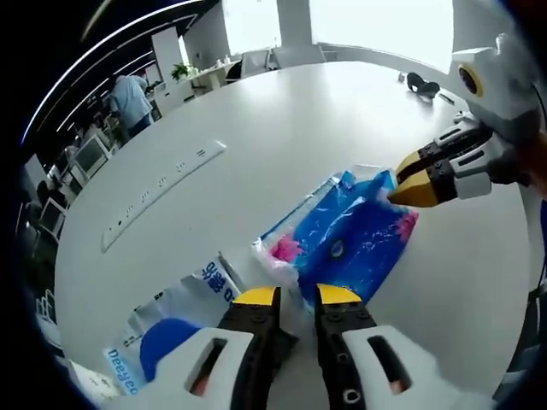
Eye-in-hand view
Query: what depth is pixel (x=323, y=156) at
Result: 24.0 centimeters
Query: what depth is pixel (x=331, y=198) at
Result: 17.9 centimeters
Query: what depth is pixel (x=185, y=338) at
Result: 10.2 centimeters
